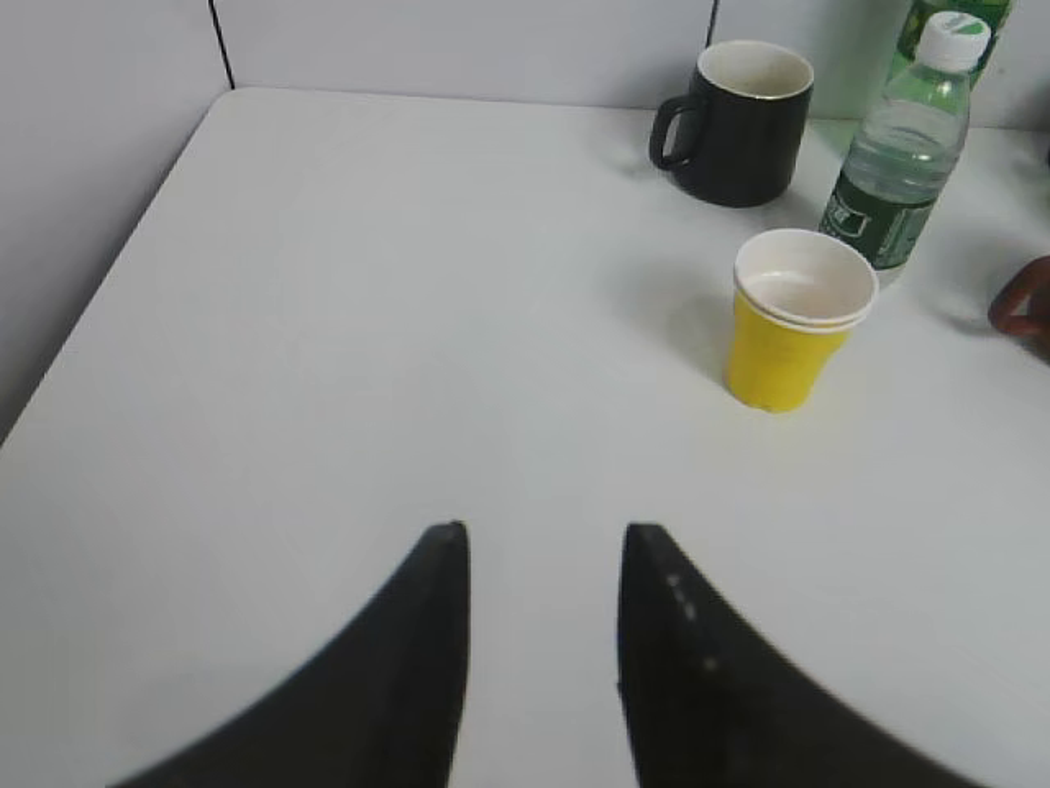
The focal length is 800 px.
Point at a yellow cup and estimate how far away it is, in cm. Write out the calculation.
Location: (808, 288)
Opposite edges: (796, 408), (810, 231)
Size in the image = √((810 − 796)² + (408 − 231)²) = 178 px
True size ≈ 9.7 cm
Distance from the camera = focal length × true size / size in the image = 800 × 9.7 / 178 = 43.6 cm
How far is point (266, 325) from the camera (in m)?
0.49
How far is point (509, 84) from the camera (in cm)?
66.6
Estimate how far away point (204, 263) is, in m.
0.53
